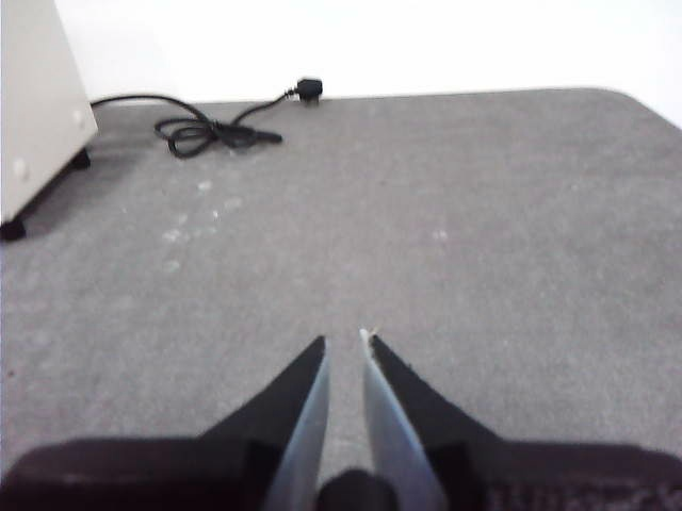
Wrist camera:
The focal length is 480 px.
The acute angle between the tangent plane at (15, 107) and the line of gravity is 1°.
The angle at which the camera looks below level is 36°.
